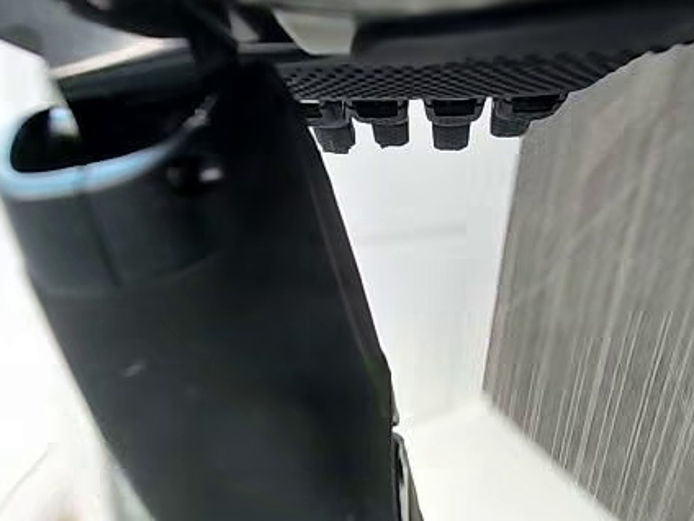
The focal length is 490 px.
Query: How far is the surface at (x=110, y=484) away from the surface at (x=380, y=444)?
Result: 30.9 in.
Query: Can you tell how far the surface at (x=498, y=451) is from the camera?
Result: 35.7 in.
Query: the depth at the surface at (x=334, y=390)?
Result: 2.6 in.
